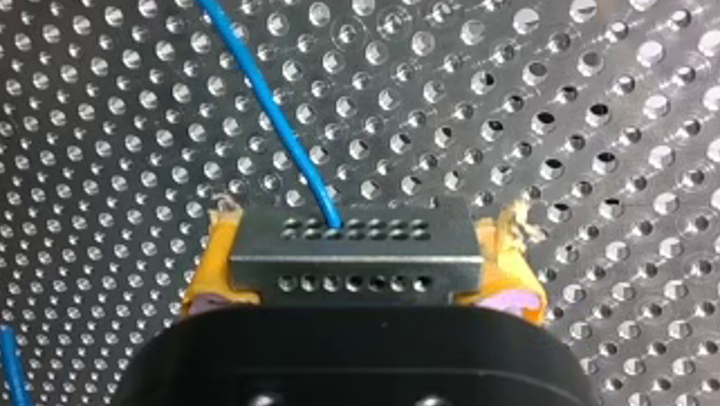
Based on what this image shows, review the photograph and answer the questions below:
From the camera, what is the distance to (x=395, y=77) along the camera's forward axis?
0.895 ft

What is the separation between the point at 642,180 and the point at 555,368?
0.658 ft

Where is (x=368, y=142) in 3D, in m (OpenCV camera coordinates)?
(0.004, -0.026, 0.292)

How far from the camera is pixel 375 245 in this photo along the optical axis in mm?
118

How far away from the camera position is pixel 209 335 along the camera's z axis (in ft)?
0.279

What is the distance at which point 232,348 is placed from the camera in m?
0.083

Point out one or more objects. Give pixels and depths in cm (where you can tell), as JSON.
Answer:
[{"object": "connector", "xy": [351, 252], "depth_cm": 11.7}, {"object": "blue cable", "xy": [250, 66]}]

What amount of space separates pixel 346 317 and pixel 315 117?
8.52 inches

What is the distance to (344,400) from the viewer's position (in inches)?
2.97

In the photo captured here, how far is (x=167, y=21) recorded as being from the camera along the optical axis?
296mm

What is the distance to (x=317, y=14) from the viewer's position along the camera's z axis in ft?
0.895

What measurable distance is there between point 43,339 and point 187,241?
0.166 m

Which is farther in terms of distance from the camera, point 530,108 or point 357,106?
point 357,106

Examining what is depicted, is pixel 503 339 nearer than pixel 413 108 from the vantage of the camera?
Yes

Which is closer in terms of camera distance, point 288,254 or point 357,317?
point 357,317

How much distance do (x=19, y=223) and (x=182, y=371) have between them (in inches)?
14.32

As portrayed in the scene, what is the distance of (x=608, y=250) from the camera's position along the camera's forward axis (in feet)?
0.913

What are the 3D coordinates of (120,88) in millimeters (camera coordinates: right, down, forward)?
(-116, -55, 323)
